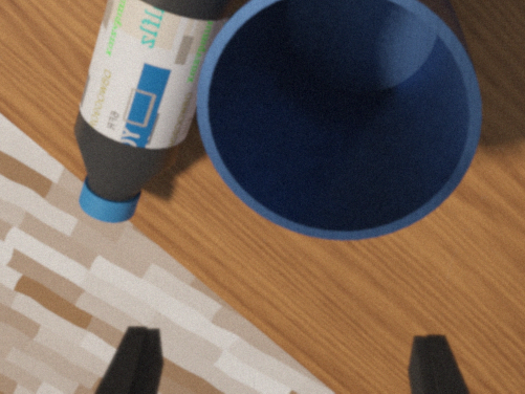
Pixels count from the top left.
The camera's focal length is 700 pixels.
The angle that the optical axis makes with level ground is 58 deg.
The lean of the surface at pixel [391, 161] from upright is 2 deg.
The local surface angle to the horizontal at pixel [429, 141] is 88 deg.
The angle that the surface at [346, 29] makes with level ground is 0 deg.
